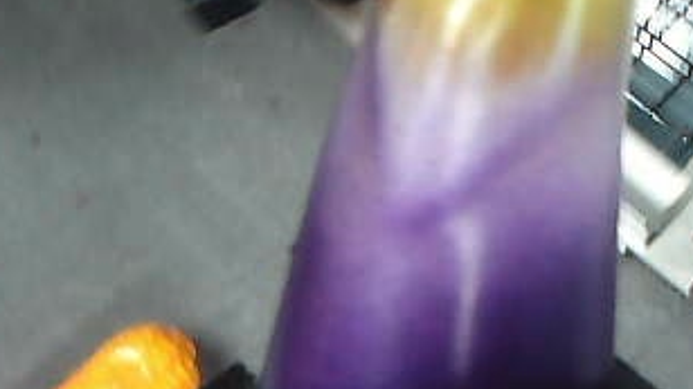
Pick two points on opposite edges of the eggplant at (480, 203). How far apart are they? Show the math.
True size ~ 2.9 cm
Edge pixels: (312, 194), (617, 212)
Size in pixels = sqrt((617 - 312)**2 + (212 - 194)**2) = 306 px
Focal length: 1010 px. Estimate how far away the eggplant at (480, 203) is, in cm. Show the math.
Distance = focal length * true size / size in pixels = 1010 * 2.9 / 306 = 9.6 cm
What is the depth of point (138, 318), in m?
0.477
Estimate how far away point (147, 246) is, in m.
0.494
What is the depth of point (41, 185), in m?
0.502
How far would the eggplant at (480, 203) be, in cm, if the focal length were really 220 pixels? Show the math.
Distance = focal length * true size / size in pixels = 220 * 2.9 / 306 = 2.1 cm
